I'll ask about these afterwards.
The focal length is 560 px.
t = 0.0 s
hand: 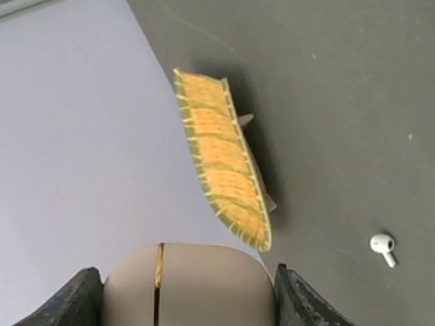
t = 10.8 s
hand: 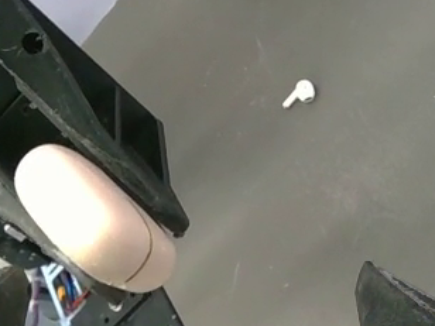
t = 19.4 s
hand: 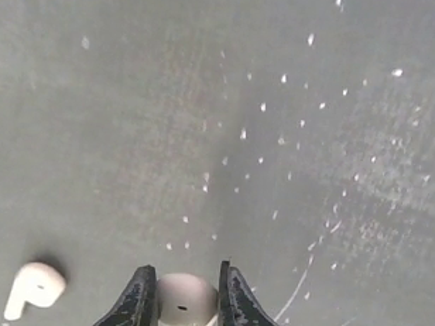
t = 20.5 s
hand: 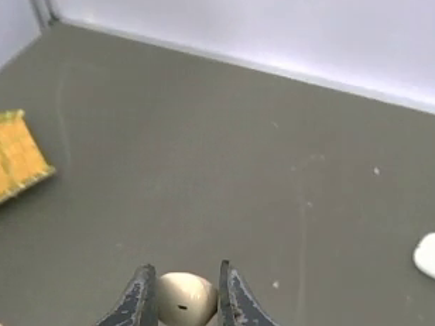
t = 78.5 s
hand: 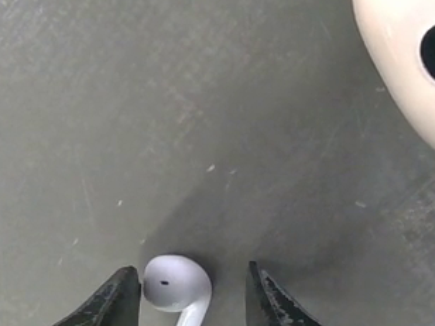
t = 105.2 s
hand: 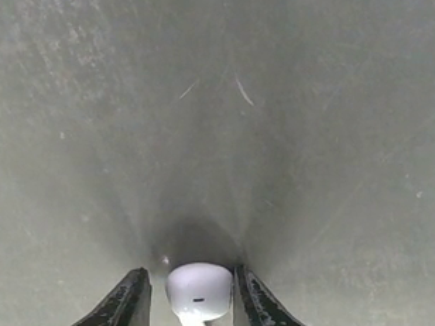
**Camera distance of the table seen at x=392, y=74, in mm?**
Looks like 114mm.

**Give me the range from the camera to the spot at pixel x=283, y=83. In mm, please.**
118mm or so.

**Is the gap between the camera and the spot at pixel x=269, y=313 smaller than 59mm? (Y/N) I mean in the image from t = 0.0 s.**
N

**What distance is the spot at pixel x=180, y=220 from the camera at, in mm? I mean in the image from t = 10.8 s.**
Maybe 171mm.

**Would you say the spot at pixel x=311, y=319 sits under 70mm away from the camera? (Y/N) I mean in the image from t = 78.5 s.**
N

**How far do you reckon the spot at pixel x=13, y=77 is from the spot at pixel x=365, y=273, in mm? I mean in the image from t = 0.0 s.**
It's about 554mm.

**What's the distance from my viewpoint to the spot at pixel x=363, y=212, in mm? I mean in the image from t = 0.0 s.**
About 470mm from the camera.

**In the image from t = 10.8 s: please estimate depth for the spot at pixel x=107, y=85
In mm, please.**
Estimated at 223mm.

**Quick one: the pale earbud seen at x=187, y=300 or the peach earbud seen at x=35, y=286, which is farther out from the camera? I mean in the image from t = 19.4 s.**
The peach earbud is the more distant one.

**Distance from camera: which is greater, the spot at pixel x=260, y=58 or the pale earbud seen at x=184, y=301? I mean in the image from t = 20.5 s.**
The more distant is the spot at pixel x=260, y=58.

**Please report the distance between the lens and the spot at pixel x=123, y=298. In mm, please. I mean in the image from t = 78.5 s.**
It's about 119mm away.

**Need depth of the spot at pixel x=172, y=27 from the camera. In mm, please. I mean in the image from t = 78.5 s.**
The camera is 137mm from the spot at pixel x=172, y=27.

